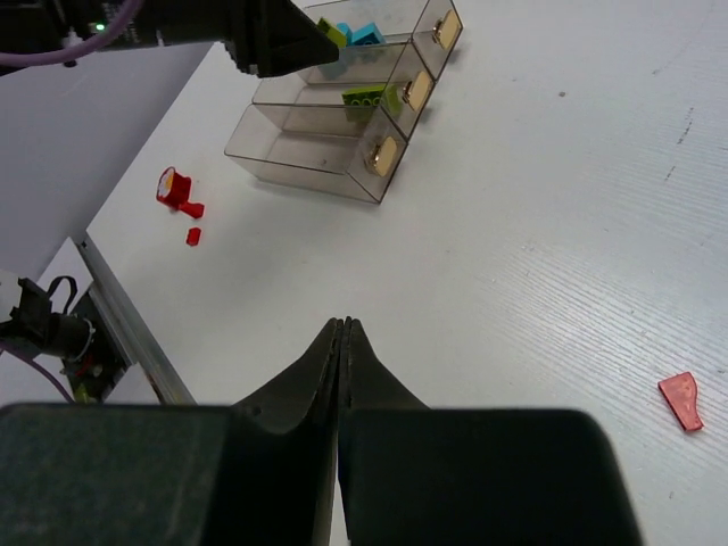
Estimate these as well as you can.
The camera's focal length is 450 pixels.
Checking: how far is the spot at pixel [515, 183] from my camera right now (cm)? The camera is 40.5 cm from the spot at pixel [515, 183].
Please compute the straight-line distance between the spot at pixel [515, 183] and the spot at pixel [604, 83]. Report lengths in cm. They're about 11.7 cm apart.
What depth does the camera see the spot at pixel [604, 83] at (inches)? The depth is 15.5 in.
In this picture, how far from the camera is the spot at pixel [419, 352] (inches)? The spot at pixel [419, 352] sits about 15.6 in away.
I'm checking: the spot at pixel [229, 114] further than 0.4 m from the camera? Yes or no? yes
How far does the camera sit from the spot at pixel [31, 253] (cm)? It's roughly 84.9 cm from the lens.
